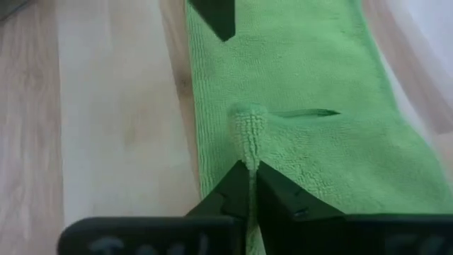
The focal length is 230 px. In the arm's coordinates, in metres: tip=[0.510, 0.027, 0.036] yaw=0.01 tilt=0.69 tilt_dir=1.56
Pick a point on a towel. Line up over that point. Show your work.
Towel: at (247, 138)
Going straight down, the gripper lands at: (240, 179)
Gap right in the picture: about -0.002 m
Gap up in the picture: about 0.012 m
Picture right, in the arm's axes = (cos(yaw), sin(yaw)) = (cos(0.01), sin(0.01)) = (1.000, 0.010)
Picture up, in the arm's axes = (-sin(yaw), cos(yaw)) = (-0.010, 1.000)
Move = gap right * picture right + gap up * picture up = -0.002 * (1.000, 0.010) + 0.012 * (-0.010, 1.000) = (-0.002, 0.012) m
Target = tip + move = (0.510, 0.027) + (-0.002, 0.012) = (0.508, 0.039) m
Length of the move = sqrt((-0.002)^2 + 0.012^2) = 0.012 m
Lined up before the move (within 0.02 m)? 0.012 < 0.02, so yes
